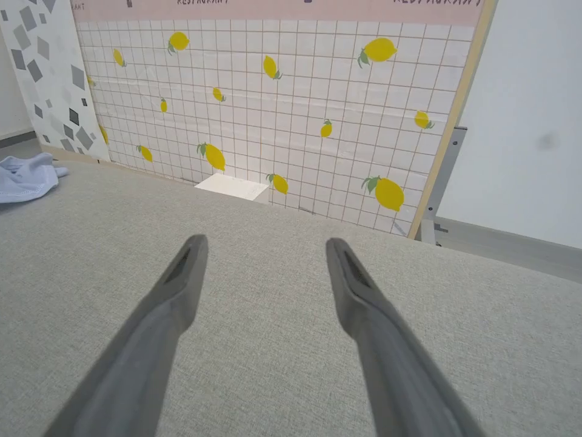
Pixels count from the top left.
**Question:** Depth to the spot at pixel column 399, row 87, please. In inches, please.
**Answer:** That's 27.4 in.

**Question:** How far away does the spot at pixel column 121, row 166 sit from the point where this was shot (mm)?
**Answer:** The spot at pixel column 121, row 166 sits about 1144 mm away.

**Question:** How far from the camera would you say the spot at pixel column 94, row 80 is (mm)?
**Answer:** Approximately 1001 mm.

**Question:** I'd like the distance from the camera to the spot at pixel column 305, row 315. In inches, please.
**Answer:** 10.7 in or so.

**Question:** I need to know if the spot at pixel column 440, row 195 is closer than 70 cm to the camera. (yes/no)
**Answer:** No.

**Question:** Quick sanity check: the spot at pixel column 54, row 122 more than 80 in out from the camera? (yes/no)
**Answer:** No.

